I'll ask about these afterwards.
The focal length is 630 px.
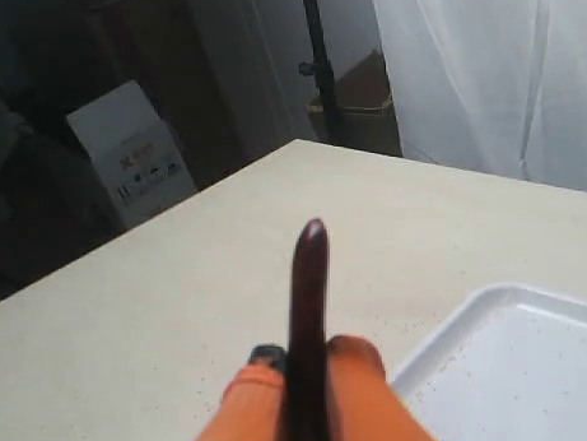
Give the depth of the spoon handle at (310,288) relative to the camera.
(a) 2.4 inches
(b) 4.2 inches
(b)
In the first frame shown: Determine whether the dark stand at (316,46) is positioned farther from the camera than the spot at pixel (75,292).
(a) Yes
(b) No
(a)
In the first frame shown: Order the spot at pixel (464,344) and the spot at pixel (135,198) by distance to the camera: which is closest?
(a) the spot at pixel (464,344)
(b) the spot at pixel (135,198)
(a)
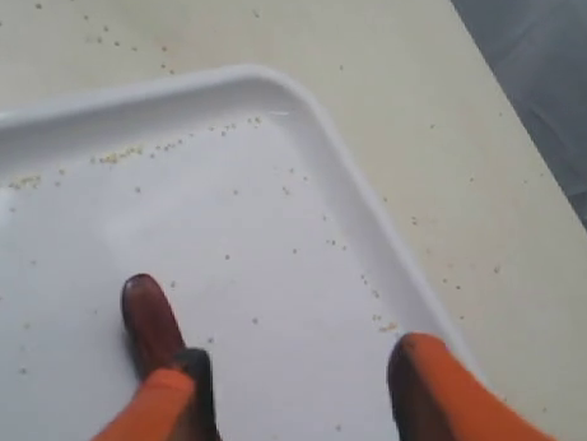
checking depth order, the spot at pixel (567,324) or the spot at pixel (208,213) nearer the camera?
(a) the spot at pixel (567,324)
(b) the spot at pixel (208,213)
(b)
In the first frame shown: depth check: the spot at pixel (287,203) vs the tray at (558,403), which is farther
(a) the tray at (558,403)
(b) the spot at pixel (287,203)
(b)
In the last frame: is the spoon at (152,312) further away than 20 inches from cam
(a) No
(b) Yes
(a)
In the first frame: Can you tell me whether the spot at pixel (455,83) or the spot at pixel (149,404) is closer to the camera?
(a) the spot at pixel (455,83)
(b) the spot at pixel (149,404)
(b)
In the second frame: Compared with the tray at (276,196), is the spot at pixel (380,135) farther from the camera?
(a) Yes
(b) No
(a)
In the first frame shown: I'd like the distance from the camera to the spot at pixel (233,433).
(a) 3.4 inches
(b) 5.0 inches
(a)
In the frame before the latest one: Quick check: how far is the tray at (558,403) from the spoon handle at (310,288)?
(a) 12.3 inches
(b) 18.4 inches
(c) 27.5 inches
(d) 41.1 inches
(a)
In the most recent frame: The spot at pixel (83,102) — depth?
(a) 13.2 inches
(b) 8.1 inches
(b)
